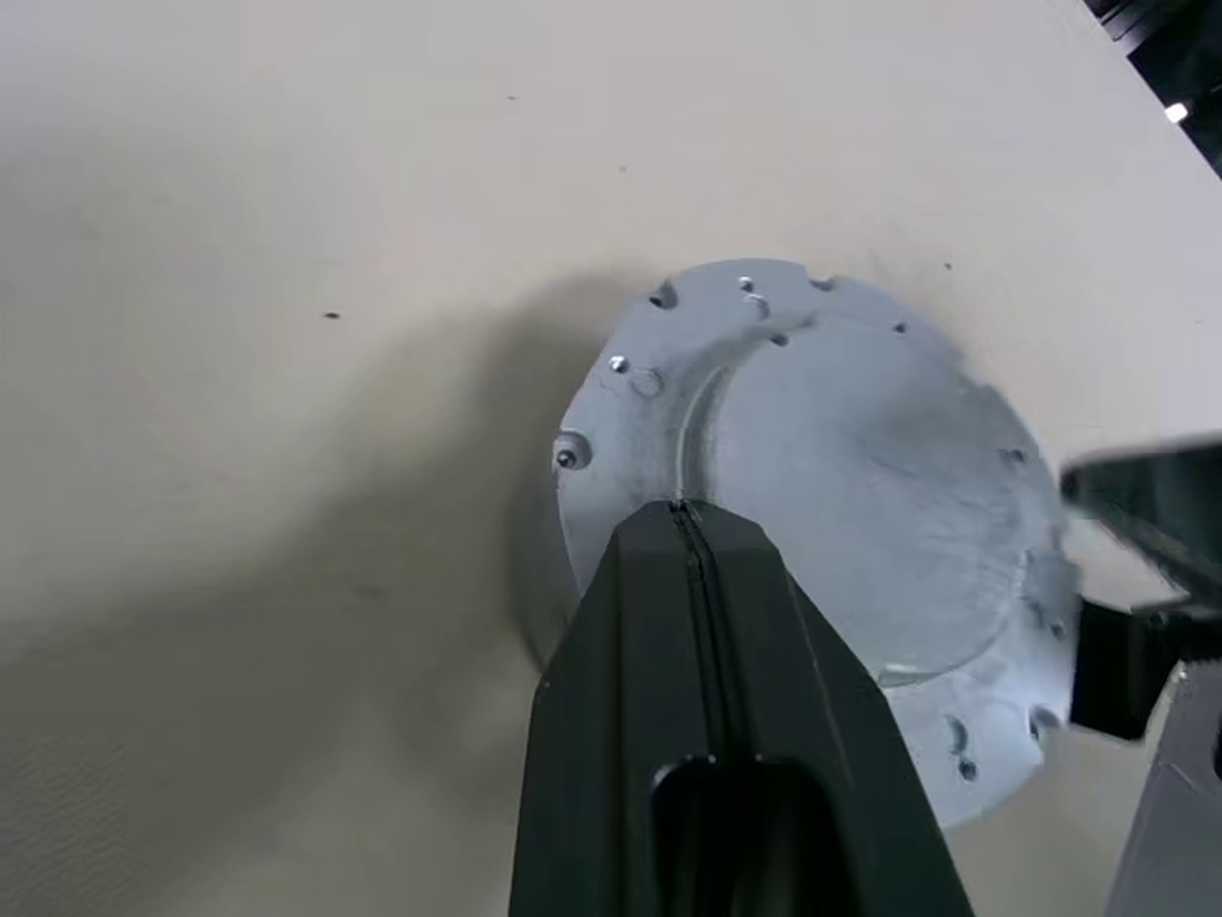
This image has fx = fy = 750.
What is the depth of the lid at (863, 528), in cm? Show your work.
Real span ≈ 9.1 cm
Endpoints: (597, 361), (1071, 658)
Apparent span = √((1071 - 597)² + (658 - 361)²) = 559 px
Depth = focal length · real span / apparent span = 750 · 9.1 / 559 = 12.2 cm
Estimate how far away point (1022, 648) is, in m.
0.120
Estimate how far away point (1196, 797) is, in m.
0.120
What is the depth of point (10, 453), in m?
0.092
